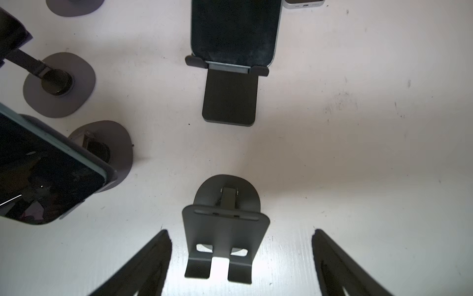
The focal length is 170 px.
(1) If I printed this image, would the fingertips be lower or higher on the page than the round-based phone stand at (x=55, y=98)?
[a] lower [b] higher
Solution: [a] lower
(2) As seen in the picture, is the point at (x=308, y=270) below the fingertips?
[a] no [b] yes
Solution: [b] yes
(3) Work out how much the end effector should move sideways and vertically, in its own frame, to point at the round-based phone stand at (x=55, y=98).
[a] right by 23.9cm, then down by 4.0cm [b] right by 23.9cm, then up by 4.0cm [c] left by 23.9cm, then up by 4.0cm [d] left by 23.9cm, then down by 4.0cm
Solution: [c] left by 23.9cm, then up by 4.0cm
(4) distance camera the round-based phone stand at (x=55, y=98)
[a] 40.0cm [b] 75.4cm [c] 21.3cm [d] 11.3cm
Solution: [c] 21.3cm
